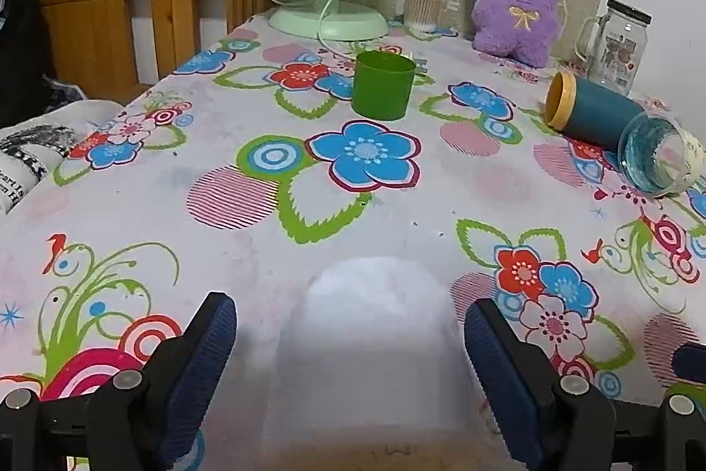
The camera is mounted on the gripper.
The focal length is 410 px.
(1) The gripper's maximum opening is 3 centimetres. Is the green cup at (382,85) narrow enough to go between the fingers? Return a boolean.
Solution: False
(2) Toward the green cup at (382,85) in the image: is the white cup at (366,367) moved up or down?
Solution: up
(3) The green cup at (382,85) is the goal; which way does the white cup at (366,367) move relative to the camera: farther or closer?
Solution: farther
